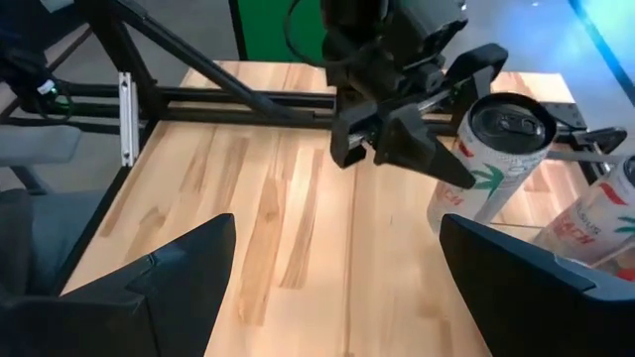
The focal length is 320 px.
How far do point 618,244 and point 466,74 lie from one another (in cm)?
20.0

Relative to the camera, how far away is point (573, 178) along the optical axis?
488 mm

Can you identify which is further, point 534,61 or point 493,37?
point 493,37

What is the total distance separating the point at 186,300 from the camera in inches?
2.87

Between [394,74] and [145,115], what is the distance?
0.50 meters

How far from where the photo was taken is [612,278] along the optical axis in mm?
64

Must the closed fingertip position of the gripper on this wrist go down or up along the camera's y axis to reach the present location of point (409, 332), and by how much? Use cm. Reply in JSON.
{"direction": "down", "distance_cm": 16.6}

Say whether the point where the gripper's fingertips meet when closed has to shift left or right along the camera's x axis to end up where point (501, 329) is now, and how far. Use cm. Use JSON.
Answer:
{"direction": "right", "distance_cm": 3.5}

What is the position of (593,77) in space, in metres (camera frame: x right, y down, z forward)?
(1.629, -0.569, 1.864)

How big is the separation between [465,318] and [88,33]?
299.2cm

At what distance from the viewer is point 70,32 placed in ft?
7.69

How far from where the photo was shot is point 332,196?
1.614ft

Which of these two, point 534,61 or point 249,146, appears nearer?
point 249,146

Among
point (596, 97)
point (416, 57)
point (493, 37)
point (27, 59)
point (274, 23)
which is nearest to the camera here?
point (416, 57)

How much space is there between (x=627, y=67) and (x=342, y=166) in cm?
254.3

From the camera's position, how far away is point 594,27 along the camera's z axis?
7.124 ft

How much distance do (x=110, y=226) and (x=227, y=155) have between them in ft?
0.67

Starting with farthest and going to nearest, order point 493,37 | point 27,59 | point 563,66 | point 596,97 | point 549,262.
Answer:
point 493,37
point 563,66
point 596,97
point 27,59
point 549,262

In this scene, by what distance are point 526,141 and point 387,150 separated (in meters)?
0.10

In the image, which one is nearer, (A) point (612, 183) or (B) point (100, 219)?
(A) point (612, 183)

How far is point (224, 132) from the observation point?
0.58 metres

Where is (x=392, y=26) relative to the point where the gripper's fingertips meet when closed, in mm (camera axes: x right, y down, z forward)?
(49, -135, 142)

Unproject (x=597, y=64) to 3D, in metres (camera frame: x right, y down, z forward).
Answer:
(1.714, -0.669, 1.935)

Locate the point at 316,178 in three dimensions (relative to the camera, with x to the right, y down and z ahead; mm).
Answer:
(0, 4, 514)

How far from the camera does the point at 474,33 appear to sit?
219.1 centimetres

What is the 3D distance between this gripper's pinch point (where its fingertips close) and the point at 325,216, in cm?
36.5

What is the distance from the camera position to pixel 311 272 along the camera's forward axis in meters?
0.42
